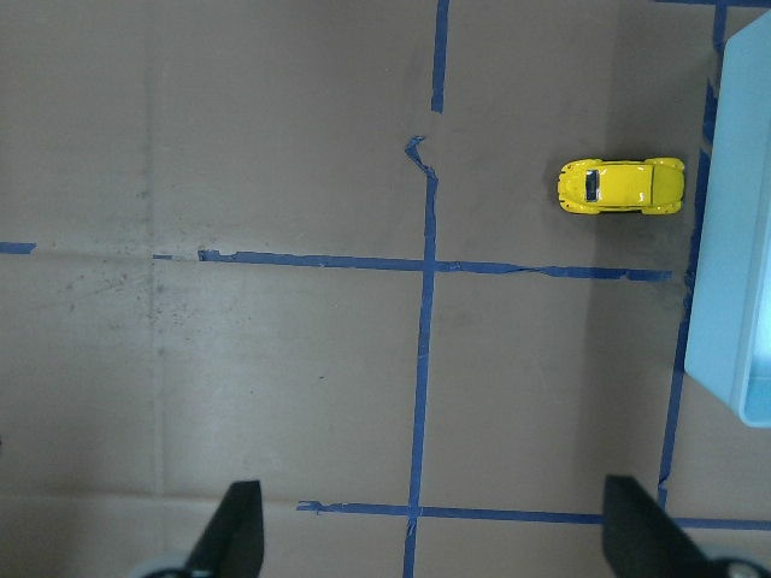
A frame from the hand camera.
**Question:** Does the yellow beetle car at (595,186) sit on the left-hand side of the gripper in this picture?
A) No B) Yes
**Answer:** A

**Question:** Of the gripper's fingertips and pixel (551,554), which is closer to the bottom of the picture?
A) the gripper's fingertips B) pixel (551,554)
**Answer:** B

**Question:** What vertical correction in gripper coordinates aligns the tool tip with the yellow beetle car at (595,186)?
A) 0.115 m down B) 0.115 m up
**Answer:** B

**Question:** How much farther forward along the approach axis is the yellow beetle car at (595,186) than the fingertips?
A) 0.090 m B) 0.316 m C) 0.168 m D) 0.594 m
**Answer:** B

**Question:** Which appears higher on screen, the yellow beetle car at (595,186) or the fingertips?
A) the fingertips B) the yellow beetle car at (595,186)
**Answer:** B

